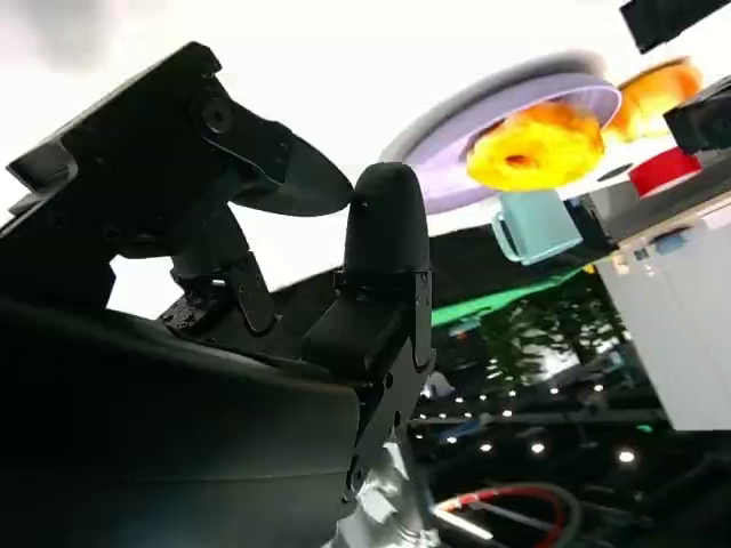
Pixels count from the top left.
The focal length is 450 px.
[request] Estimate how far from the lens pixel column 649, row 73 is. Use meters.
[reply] 0.365
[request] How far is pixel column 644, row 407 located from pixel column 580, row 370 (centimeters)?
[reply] 62.3
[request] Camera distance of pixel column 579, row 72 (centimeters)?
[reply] 32.2
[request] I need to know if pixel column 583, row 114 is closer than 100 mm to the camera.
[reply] No
